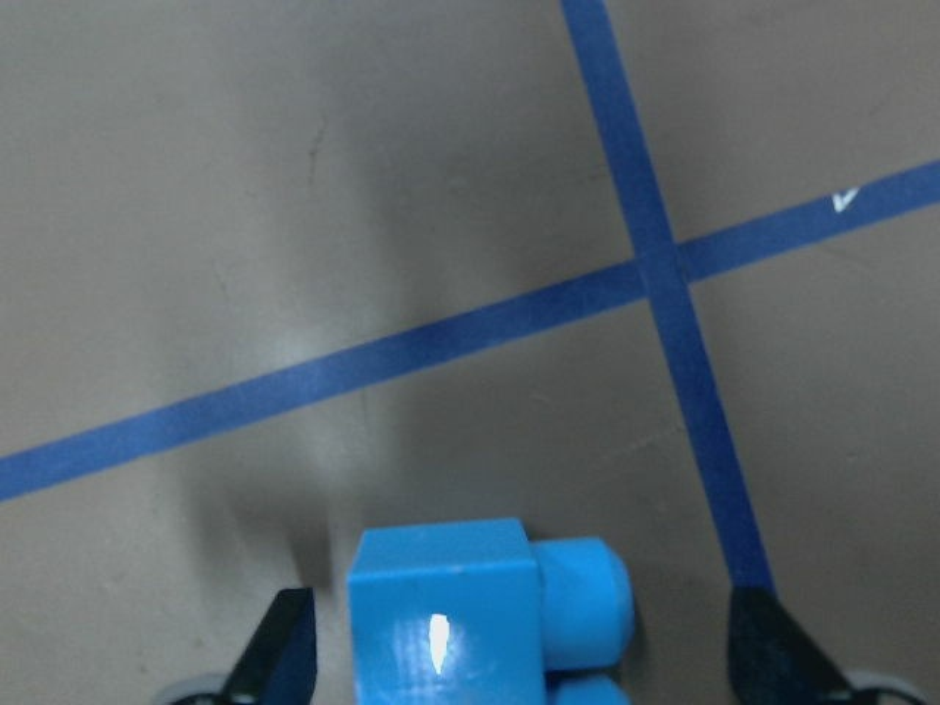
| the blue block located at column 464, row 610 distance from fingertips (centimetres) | 3.1 |
